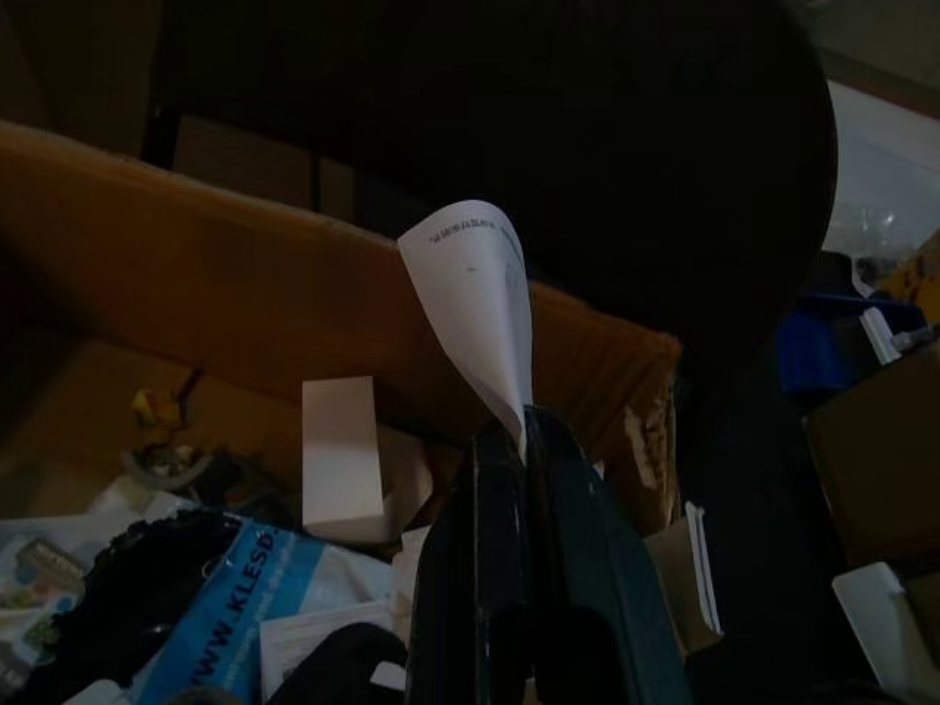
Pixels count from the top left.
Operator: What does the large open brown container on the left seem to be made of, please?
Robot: It seems to be cardboard.
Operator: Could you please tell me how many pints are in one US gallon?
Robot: Eight pints.
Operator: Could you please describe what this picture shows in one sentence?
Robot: In a dimly lit, cluttered space, a dark gripper holds a curled piece of white paper above an open box filled with assorted items, including a small white box and plastic packaging.
